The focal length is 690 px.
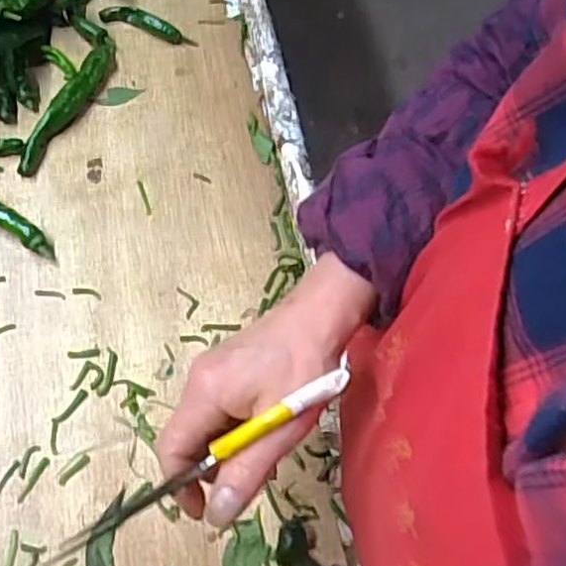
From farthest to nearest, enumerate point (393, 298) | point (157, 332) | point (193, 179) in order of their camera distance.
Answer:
point (193, 179) → point (157, 332) → point (393, 298)

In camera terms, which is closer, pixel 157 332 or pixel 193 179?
pixel 157 332

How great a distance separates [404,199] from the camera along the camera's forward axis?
1.273 ft

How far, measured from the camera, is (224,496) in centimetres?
35.1

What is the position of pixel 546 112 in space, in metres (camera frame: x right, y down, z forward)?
(0.106, -0.070, 0.288)

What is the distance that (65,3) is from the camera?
2.094 ft

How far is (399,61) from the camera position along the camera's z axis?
1831mm

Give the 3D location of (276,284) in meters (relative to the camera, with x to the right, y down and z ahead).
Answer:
(-0.008, 0.000, 0.596)

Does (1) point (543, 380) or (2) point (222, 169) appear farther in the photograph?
(2) point (222, 169)

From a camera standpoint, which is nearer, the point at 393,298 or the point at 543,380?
the point at 543,380

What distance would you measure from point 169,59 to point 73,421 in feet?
1.208

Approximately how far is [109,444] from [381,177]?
296mm

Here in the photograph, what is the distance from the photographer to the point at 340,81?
1771 millimetres

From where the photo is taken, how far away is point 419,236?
383mm

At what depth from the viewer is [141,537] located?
0.511 meters

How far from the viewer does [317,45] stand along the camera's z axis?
1.764 m

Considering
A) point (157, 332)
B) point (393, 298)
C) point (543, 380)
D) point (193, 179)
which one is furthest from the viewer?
point (193, 179)

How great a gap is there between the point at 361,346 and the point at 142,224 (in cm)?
25.5

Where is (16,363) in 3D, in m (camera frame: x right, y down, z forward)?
(-0.216, 0.064, 0.544)

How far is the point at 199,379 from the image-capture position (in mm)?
365

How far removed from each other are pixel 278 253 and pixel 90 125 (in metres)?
0.220

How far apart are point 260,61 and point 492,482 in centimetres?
51.0

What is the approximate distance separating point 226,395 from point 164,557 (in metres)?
0.210
